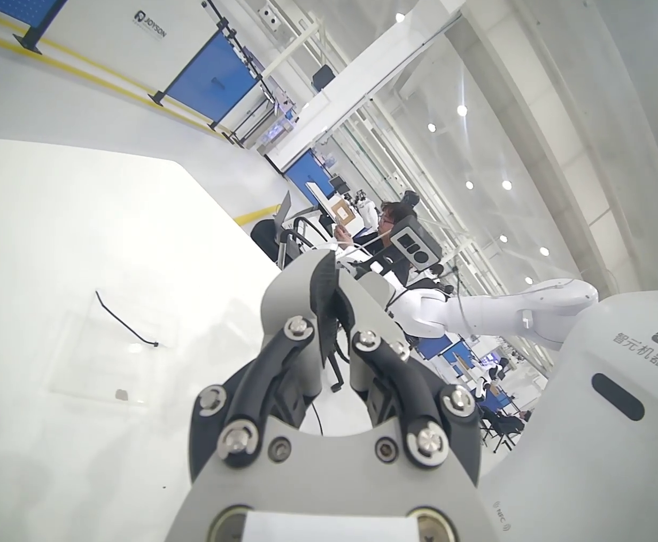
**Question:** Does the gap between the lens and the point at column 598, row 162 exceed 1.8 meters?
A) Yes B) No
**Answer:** A

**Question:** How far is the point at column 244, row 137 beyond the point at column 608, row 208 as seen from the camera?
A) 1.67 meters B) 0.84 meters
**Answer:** A

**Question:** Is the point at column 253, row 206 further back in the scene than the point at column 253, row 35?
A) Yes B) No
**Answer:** B

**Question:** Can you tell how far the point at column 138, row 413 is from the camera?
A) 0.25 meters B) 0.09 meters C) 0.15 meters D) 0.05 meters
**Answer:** A

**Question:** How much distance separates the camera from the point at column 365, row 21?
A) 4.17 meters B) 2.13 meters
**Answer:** A

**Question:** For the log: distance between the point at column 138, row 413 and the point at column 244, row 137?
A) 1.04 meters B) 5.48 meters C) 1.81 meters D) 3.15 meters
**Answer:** B

